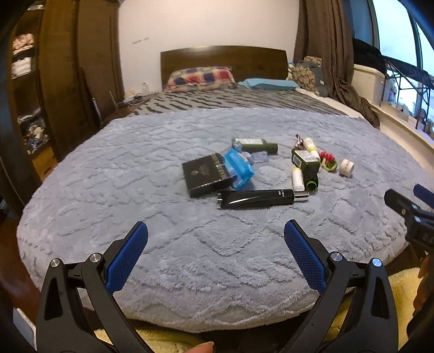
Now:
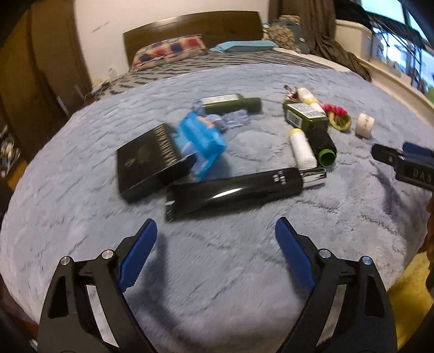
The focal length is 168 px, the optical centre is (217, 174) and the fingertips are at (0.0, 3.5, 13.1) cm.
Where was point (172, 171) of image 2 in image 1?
[222, 183]
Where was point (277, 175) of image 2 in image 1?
[280, 191]
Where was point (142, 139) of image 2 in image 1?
[202, 160]
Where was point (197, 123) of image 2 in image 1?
[237, 156]
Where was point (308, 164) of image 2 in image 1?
[299, 189]
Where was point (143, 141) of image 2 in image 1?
[203, 161]
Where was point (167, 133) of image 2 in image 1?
[219, 160]
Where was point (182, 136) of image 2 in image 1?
[227, 163]
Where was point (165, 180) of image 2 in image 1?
[216, 187]
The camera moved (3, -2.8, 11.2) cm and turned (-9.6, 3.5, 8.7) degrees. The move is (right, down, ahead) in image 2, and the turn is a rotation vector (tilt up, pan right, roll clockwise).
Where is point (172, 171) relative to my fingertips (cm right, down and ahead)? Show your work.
Match in image 1: (222, 183)
Lens distortion: small
Corrected for the turn = (222, 183) rotated by (9.6, -3.5, -8.7) degrees = (211, 155)
Shift in x = 211 − 172 = 39 px
Pixels from centre = 211 − 217 = -6 px
Depth = (focal length × move right − pixels from centre × move ahead) ÷ shift = (168 × 3 − (-6) × 11.2) ÷ 39 = (504 − (-67.2)) ÷ 39 = 571.2 ÷ 39 = 14.6 cm
Right of the camera = (x − centre x) × depth ÷ focal length = (172 − 217) × 14.6 ÷ 168 = -3.9 cm
Down from the camera = (y − centre y) × depth ÷ focal length = (171 − 174) × 14.6 ÷ 168 = -0.3 cm
From the fingertips = (right, down, depth) − fingertips = (-3.9, -0.3, 14.6) − (0.0, 3.5, 13.1) = (-3.9, -3.8, 1.5) cm
Is that point where the fingertips would close? no
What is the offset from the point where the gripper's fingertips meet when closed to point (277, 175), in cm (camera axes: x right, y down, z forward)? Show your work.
Match in image 1: (280, 191)
Lens distortion: small
Corrected for the turn = (280, 191) rotated by (9.6, -3.5, -8.7) degrees = (268, 154)
Shift in y = 154 − 175 = -21 px
Pixels from centre = 154 − 174 = -20 px
Depth = (focal length × move down − pixels from centre × move ahead) ÷ shift = (168 × (-2.8) − (-20) × 11.2) ÷ (-21) = (-470.4 − (-224)) ÷ (-21) = -246.4 ÷ (-21) = 11.7 cm
Right of the camera ≈ 4.4 cm
Down from the camera ≈ 0.1 cm
From the fingertips = (right, down, depth) − fingertips = (4.4, 0.1, 11.7) − (0.0, 3.5, 13.1) = (4.4, -3.4, -1.4) cm
Is that point where the fingertips would close? no
